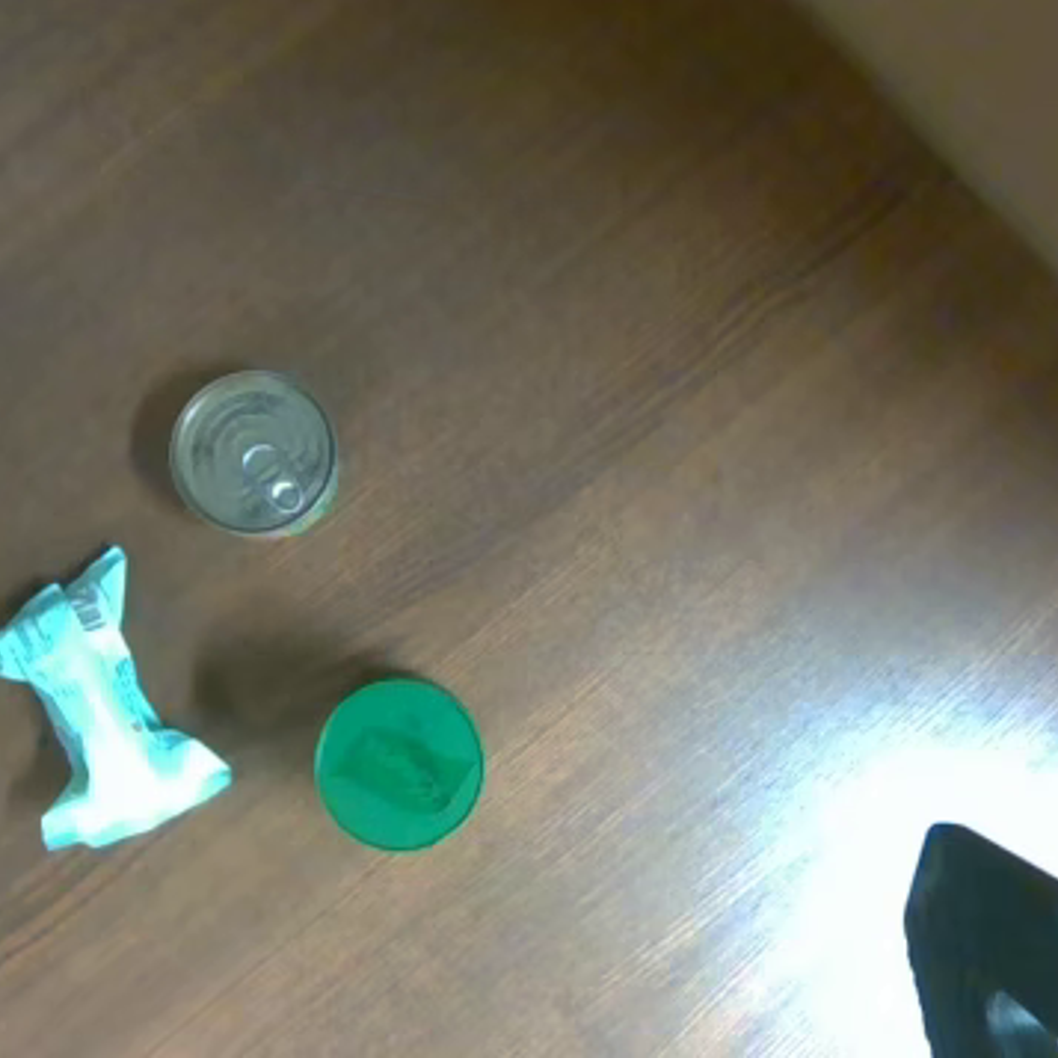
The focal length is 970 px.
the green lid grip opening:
6.4 cm
